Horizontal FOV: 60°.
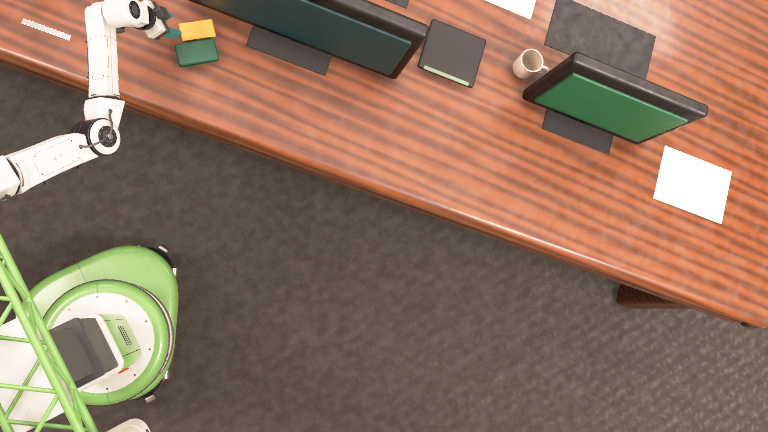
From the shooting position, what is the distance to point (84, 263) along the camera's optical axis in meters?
2.353

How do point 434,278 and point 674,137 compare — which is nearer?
point 674,137

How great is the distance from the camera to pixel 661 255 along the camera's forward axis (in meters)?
2.303

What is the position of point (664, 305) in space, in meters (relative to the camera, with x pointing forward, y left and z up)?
(2.771, -1.160, -0.370)

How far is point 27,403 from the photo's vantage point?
1257 mm

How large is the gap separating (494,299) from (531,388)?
41.9cm

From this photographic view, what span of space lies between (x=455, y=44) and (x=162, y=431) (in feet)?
5.917

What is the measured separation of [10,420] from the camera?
1.243m

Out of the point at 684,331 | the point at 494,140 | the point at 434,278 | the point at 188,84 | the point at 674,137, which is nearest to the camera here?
the point at 188,84

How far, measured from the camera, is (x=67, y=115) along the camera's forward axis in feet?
8.701

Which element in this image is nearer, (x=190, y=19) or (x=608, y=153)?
(x=190, y=19)

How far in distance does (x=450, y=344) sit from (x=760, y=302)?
3.896ft

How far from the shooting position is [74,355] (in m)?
1.386

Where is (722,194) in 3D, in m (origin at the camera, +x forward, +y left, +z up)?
(2.389, -1.206, 0.077)

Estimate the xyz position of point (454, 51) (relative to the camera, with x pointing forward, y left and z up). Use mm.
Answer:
(2212, -233, 543)

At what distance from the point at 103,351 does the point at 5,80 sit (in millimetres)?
1553

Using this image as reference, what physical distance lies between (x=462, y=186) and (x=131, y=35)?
1114 millimetres

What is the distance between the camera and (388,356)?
2.809m

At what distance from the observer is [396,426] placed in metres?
2.777

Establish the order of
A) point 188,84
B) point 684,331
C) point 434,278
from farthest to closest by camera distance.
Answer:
point 684,331 → point 434,278 → point 188,84

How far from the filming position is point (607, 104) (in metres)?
2.080

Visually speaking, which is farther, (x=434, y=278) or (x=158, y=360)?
(x=434, y=278)

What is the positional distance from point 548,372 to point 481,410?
0.352 metres
